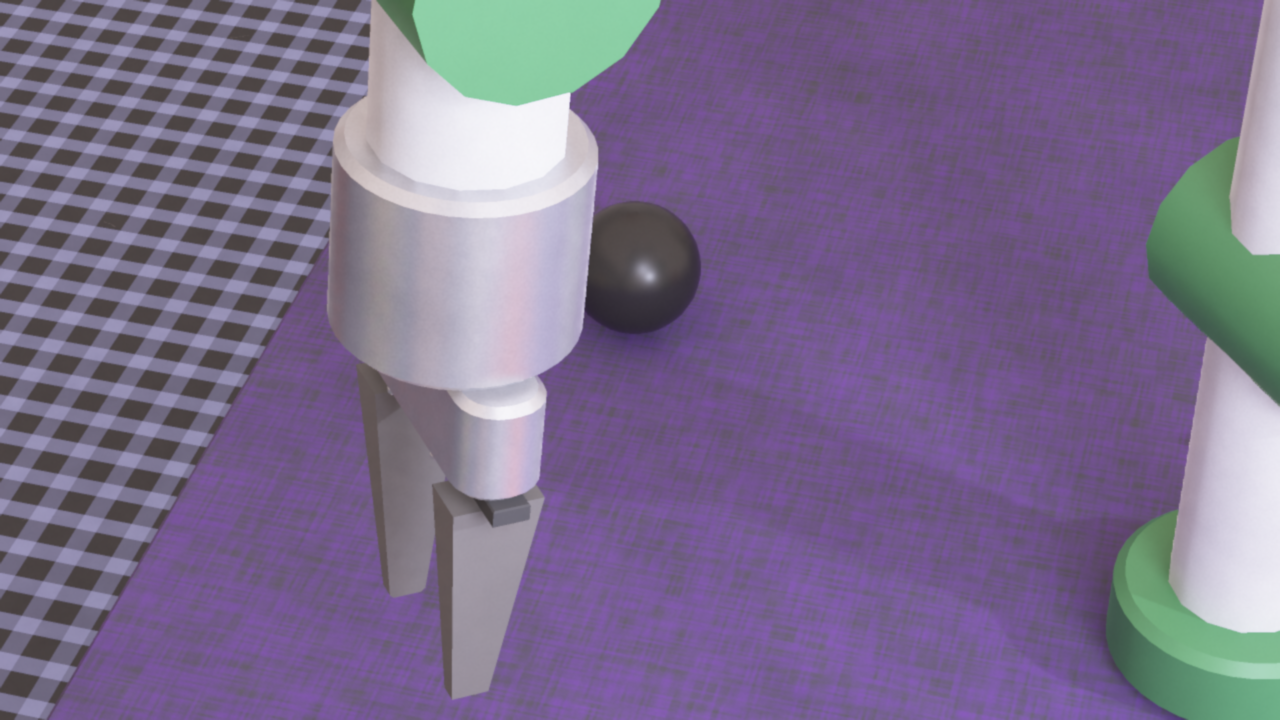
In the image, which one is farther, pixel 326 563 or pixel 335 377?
pixel 335 377

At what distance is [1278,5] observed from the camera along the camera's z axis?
3.179ft

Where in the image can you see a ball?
(640, 268)

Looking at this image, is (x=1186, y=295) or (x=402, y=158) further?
(x=1186, y=295)

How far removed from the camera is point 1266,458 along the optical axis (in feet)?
3.49

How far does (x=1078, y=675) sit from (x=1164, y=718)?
0.04 meters

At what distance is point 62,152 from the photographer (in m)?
2.71

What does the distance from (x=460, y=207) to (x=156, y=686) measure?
381mm

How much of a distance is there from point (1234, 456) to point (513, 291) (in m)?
0.34

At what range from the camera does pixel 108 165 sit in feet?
8.83

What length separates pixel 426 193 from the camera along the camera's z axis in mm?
820

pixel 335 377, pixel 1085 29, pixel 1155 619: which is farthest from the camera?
pixel 1085 29

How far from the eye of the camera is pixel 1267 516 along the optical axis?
1079 mm

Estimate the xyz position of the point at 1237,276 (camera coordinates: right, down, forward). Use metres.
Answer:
(0.201, -0.028, 1.021)

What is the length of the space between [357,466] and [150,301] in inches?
52.74

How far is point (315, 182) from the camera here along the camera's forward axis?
2.67 metres

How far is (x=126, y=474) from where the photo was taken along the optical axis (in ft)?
7.76

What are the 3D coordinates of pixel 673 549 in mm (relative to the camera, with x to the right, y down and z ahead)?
(13, 75, 1198)
